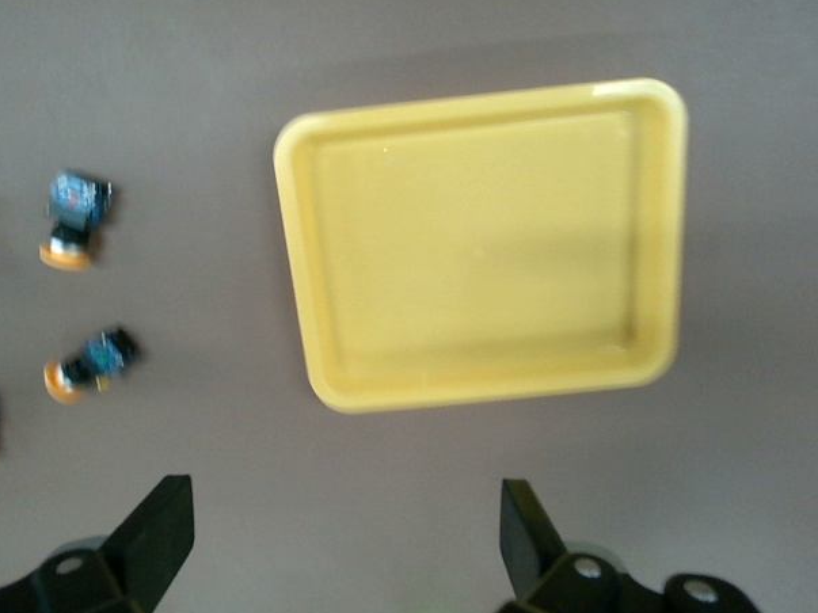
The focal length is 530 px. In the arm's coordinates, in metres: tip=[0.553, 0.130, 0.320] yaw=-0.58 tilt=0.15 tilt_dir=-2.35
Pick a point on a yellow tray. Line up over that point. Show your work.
Yellow tray: at (307, 312)
Where the gripper would land: (381, 271)
Offset right in the image ~ -0.067 m
Offset up in the image ~ -0.032 m
Image right, in the arm's axes = (cos(yaw), sin(yaw)) = (cos(-0.58), sin(-0.58)) = (0.836, -0.548)
Image up, in the arm's axes = (-sin(yaw), cos(yaw)) = (0.548, 0.836)
Move = offset right * image right + offset up * image up = -0.067 * (0.836, -0.548) + (-0.032) * (0.548, 0.836) = (-0.074, 0.010) m
Goal = tip + move = (0.553, 0.130) + (-0.074, 0.010) = (0.479, 0.140) m
Length of the move = sqrt((-0.074)**2 + 0.010**2) = 0.075 m
Already lined up (within 0.02 m)? 0.075 >= 0.02, so no
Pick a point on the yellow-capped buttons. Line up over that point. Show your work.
Yellow-capped buttons: at (73, 217)
Where the gripper would land: (381, 271)
Offset right in the image ~ -0.263 m
Offset up in the image ~ 0.056 m
Image right, in the arm's axes = (cos(yaw), sin(yaw)) = (cos(-0.58), sin(-0.58)) = (0.836, -0.548)
Image up, in the arm's axes = (-sin(yaw), cos(yaw)) = (0.548, 0.836)
Move = offset right * image right + offset up * image up = -0.263 * (0.836, -0.548) + 0.056 * (0.548, 0.836) = (-0.189, 0.191) m
Goal = tip + move = (0.553, 0.130) + (-0.189, 0.191) = (0.364, 0.321) m
Length of the move = sqrt((-0.189)**2 + 0.191**2) = 0.269 m
Already lined up (within 0.02 m)? 0.269 >= 0.02, so no
